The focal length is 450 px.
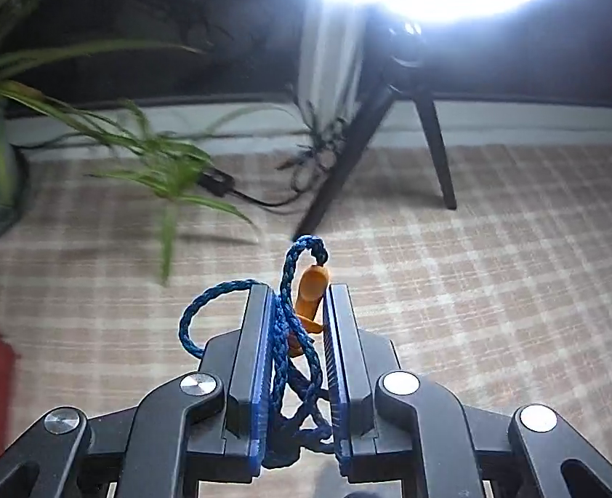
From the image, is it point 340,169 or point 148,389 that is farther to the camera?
point 340,169

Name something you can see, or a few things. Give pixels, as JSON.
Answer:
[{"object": "blue cord", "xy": [286, 332]}]

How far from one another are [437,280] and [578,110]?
0.431 meters

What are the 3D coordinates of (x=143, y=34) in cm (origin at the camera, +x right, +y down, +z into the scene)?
(-16.5, -21.1, 39.3)

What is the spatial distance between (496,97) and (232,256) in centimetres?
41.9

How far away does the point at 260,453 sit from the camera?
7.8 centimetres

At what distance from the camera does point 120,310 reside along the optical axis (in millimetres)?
342

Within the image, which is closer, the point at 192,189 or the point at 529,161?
the point at 192,189

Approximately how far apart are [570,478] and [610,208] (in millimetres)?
553

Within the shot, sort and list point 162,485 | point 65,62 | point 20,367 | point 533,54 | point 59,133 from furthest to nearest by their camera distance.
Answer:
point 533,54 > point 59,133 > point 65,62 > point 20,367 > point 162,485

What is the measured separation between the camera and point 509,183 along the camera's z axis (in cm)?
48.9

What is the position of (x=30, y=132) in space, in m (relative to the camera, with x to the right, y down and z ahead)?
(-0.317, -0.123, 0.433)

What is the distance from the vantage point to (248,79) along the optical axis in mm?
471

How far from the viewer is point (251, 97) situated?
1.604ft

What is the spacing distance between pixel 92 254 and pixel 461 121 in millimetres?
457

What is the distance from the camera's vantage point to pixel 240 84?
473 mm

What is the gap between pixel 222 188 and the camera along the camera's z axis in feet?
1.417

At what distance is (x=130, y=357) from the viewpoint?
319 mm
